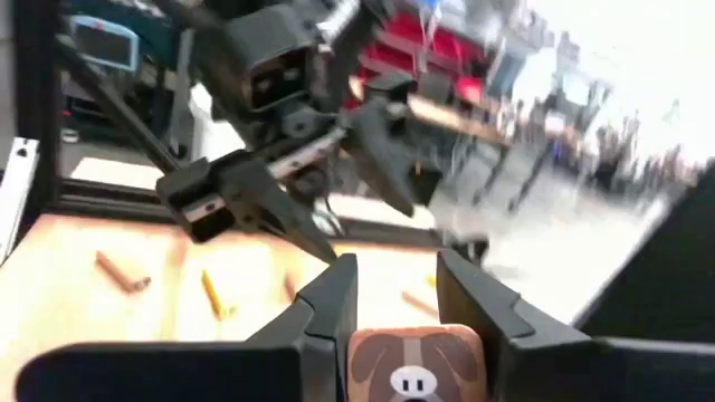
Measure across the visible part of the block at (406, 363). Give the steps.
True size ≈ 2.5 cm
Edge pixels: (349, 363), (484, 363)
Size in pixels = 484 - 349 = 135 px
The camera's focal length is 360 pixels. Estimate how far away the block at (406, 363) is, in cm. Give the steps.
Distance from the camera = focal length · true size / size in pixels = 360 · 2.5 / 135 = 6.7 cm
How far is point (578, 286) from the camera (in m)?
2.911
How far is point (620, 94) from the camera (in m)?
3.924
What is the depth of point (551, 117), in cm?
377.2
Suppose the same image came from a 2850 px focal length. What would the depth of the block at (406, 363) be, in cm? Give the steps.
Distance from the camera = focal length · true size / size in pixels = 2850 · 2.5 / 135 = 52.8 cm
